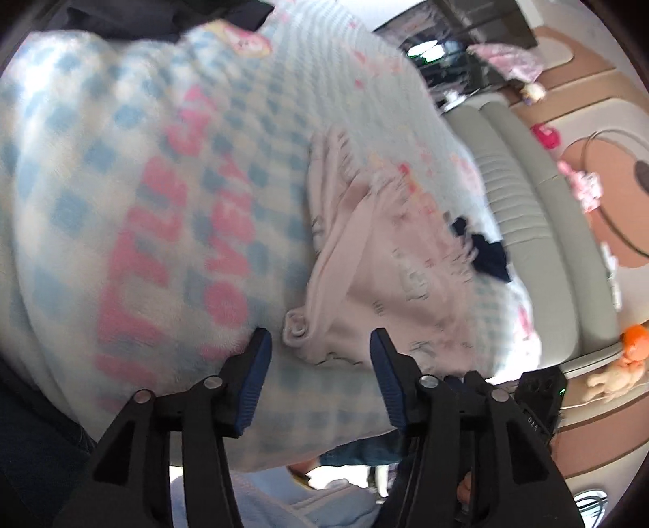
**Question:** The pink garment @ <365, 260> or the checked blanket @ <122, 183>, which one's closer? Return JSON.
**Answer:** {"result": "checked blanket"}

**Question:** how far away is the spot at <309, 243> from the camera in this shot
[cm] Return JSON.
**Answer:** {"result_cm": 15.0}

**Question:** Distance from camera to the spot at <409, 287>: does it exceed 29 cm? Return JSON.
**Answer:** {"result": false}

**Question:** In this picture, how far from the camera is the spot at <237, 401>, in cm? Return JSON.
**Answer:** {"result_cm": 7.0}

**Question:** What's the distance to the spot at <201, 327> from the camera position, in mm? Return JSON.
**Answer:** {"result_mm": 92}

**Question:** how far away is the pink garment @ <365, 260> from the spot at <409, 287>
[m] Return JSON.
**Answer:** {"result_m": 0.046}

